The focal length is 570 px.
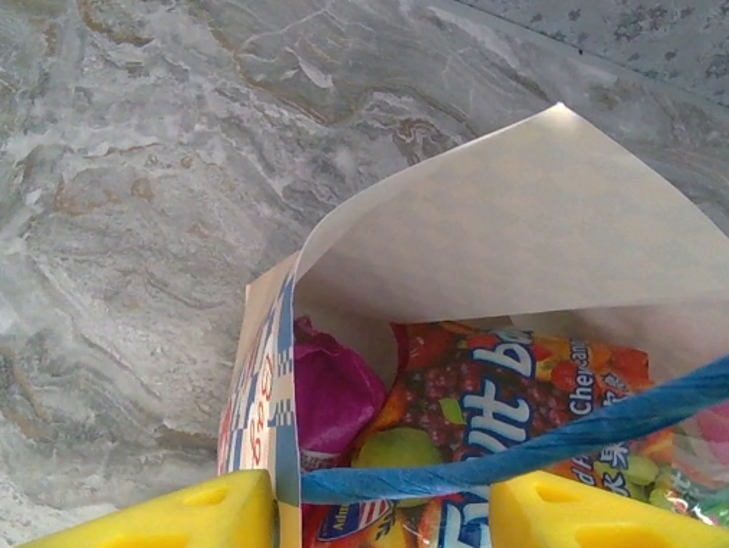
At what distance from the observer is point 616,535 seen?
0.069 metres

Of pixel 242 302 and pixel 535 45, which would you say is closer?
pixel 242 302

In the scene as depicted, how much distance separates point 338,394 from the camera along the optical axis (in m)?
0.243

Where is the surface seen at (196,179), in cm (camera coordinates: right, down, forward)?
(-11.1, -6.2, 37.3)

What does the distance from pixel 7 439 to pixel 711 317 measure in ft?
1.183

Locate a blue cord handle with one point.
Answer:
[594, 422]

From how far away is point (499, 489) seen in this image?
85 millimetres

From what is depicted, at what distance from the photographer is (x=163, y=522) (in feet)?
0.235

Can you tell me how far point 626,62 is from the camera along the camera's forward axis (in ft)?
1.854

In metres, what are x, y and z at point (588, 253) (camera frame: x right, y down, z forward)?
(0.069, -0.006, 0.171)

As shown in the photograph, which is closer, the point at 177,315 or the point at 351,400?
the point at 351,400

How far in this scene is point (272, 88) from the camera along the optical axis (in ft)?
1.345

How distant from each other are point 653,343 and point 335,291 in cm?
16.7

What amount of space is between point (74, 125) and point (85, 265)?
0.091m

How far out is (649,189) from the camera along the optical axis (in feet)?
0.435

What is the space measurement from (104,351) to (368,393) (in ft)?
0.569

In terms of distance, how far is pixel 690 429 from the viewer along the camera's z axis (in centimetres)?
24.4
